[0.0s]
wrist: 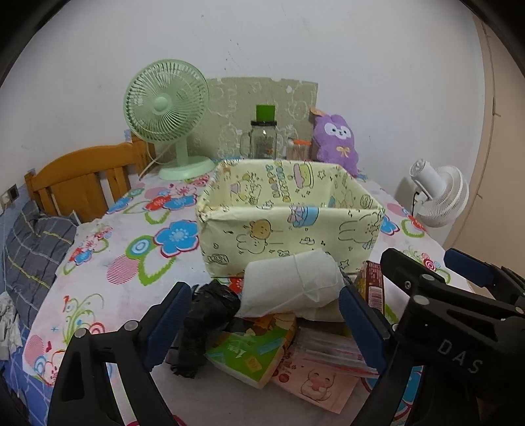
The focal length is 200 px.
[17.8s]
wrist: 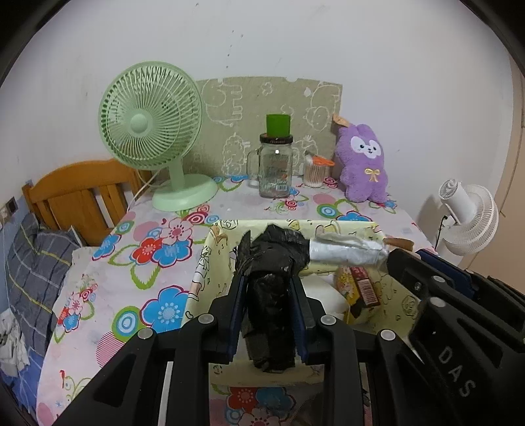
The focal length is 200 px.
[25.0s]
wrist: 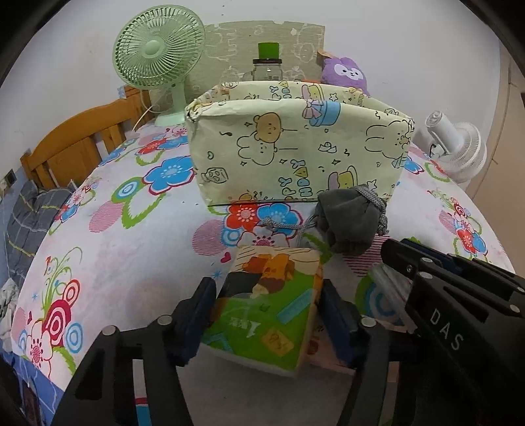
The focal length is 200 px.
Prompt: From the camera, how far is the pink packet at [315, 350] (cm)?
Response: 9.4 centimeters.

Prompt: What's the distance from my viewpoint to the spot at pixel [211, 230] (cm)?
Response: 16.9 centimeters.

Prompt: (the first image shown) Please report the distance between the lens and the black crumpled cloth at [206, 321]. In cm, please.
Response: 15.5 centimeters.

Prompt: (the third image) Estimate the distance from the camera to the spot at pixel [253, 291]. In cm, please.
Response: 9.9 centimeters.

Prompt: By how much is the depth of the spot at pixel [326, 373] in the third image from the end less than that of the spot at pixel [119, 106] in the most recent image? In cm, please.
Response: 30.6 centimeters.

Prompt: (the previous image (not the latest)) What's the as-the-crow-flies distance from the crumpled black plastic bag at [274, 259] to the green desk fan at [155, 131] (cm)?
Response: 30.9 centimeters.

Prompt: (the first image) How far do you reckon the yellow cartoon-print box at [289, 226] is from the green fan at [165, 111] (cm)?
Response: 38.3 centimeters.

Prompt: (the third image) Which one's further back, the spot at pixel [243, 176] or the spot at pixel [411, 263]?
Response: The spot at pixel [243, 176].

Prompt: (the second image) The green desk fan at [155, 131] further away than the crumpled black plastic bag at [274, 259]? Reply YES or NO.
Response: YES.

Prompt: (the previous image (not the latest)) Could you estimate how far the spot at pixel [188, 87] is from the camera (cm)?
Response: 25.2 centimeters.

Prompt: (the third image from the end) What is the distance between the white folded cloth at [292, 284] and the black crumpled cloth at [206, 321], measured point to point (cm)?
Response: 8.0 centimeters.

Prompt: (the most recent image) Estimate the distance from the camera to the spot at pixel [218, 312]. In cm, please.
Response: 9.4 centimeters.

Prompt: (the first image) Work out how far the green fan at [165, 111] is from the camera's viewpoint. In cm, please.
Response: 34.9 centimeters.

